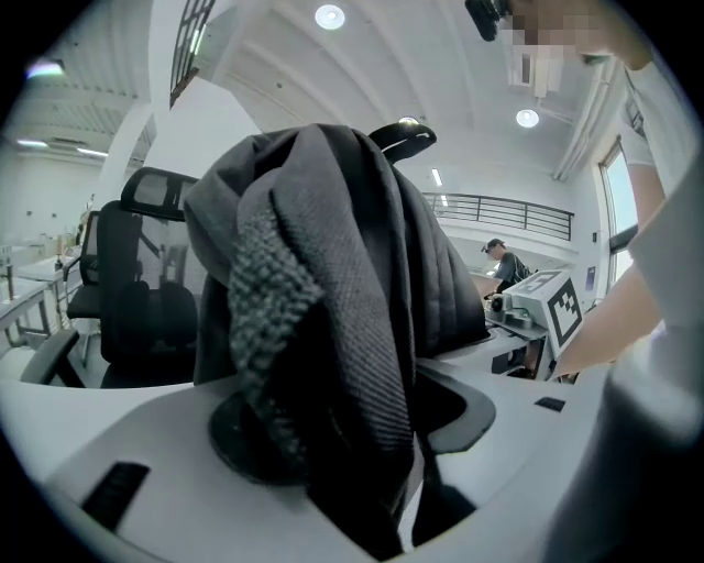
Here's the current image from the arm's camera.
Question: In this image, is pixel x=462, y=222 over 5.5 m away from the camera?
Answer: No.

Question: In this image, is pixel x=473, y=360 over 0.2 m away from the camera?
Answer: No.

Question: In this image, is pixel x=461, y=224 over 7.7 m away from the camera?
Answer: No.

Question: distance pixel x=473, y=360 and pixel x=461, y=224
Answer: Somewhere around 4732 mm.

